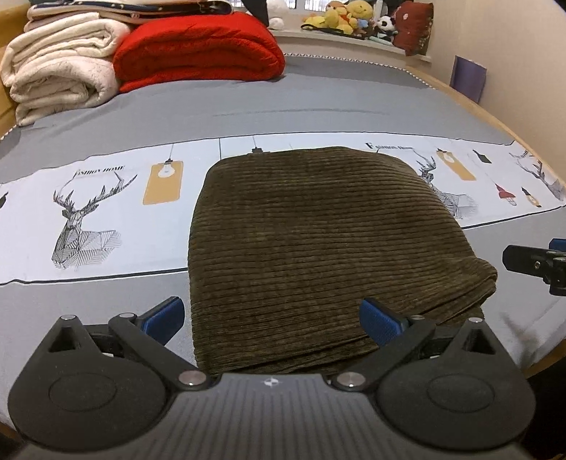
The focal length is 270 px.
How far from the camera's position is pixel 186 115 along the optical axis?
1.981ft

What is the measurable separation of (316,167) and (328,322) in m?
0.185

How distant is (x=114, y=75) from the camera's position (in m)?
0.674

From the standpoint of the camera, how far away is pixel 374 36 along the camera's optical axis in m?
1.298

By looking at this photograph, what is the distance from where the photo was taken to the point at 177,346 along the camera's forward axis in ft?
0.760

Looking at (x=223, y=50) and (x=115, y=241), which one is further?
(x=223, y=50)

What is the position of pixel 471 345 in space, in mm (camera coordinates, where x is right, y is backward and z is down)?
(71, -75, 42)

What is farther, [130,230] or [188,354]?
[130,230]

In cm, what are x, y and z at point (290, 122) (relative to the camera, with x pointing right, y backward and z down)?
(1.9, -59.4, -25.0)

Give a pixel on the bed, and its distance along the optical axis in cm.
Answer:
[317, 101], 71.1 cm

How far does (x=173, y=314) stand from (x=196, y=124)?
553mm

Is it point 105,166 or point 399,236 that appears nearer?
point 399,236

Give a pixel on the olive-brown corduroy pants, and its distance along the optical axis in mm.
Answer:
(310, 246), 257 mm

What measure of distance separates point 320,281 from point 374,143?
0.434m

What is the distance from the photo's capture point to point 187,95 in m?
0.703

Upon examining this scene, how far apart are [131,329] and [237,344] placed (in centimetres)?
13.0

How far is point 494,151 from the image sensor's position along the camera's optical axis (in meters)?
0.643

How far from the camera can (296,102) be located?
0.687m

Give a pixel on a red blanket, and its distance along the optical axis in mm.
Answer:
(197,47), 677 mm

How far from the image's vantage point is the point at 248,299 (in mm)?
215
